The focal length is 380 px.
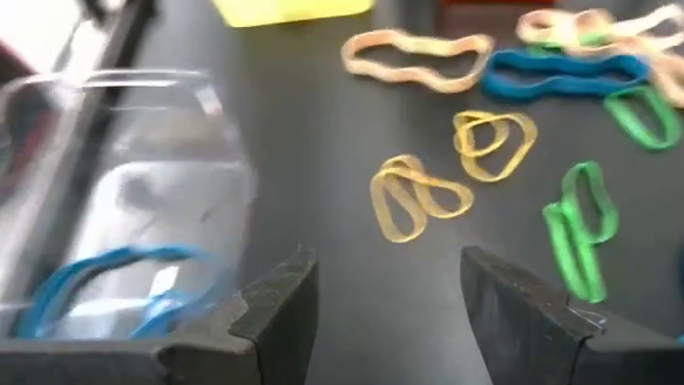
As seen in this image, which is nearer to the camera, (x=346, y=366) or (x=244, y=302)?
(x=244, y=302)

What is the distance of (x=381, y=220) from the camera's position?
0.320 metres

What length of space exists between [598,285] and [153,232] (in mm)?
364

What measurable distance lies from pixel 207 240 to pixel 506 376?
290 millimetres

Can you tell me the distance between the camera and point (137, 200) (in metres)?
0.351

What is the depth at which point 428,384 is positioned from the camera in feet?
0.856

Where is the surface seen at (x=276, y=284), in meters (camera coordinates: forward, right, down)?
(0.080, -0.014, 0.019)

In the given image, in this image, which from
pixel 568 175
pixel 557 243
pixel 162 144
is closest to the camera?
pixel 557 243

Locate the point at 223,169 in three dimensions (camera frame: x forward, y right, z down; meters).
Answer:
(0.357, -0.109, -0.021)

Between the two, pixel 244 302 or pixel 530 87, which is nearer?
pixel 244 302

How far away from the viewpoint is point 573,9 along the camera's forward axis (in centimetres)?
41.0

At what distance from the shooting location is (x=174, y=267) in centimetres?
31.8

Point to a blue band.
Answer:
(109, 278)

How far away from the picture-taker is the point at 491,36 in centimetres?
40.2

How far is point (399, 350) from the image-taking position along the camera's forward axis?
0.896 feet

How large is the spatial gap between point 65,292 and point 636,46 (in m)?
0.569

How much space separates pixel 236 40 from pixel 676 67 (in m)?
0.452

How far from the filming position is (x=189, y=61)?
1.411ft
